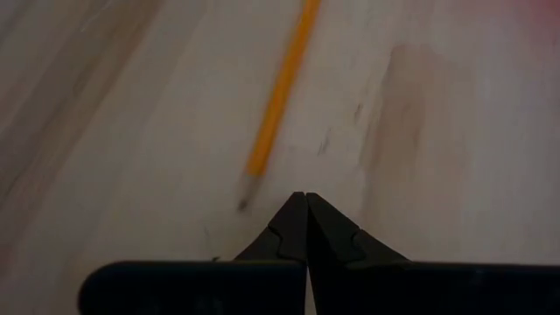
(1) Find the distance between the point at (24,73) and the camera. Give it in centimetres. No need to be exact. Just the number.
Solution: 11
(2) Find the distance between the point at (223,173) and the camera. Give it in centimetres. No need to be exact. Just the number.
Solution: 11
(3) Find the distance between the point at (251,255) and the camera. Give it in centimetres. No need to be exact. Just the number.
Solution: 6
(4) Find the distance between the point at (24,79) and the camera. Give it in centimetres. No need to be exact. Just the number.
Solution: 11
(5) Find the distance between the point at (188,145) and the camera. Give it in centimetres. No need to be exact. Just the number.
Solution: 11
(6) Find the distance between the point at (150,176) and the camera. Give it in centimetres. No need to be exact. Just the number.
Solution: 11
